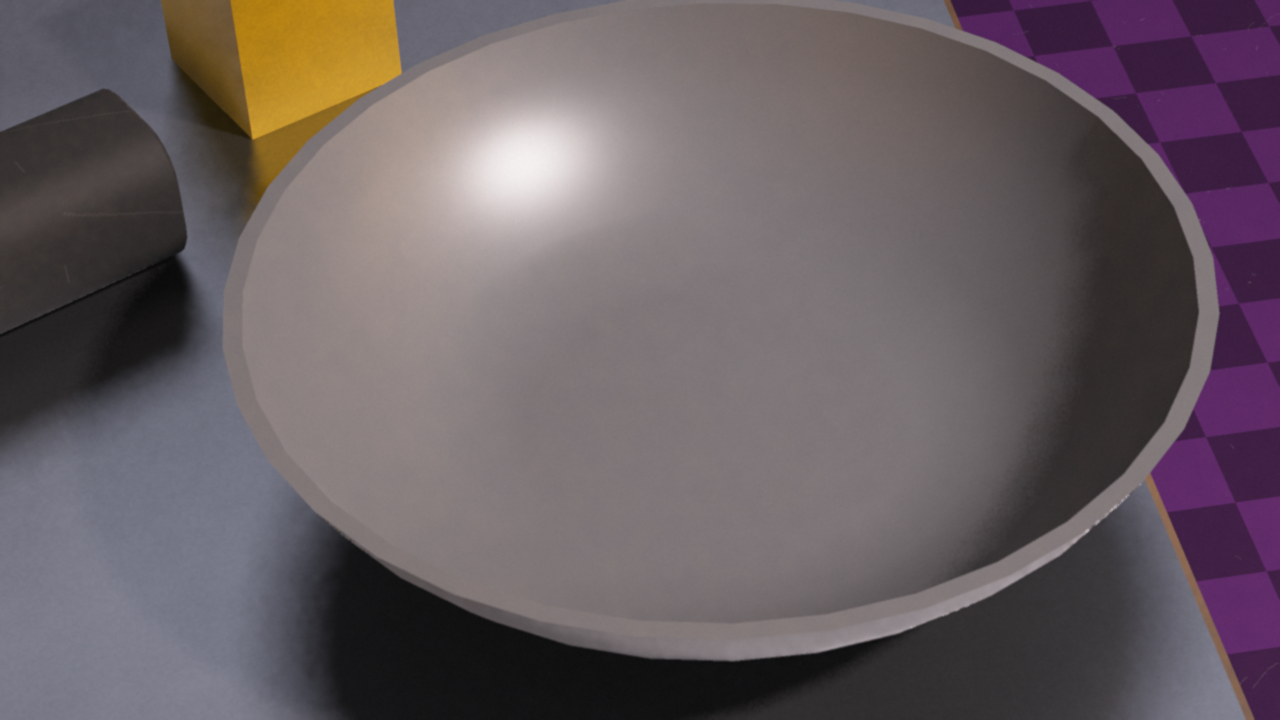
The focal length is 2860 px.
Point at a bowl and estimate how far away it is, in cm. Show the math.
Position in the image: (720, 323)
Edge pixels: (223, 330), (1216, 330)
Size in the image = 1216 - 223 = 993 px
Physical size ≈ 15.0 cm
Distance = focal length · physical size / size in the image = 2860 · 15.0 / 993 = 43.2 cm
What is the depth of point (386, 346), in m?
0.465
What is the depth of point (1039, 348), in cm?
46.2
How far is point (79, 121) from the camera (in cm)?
49.0
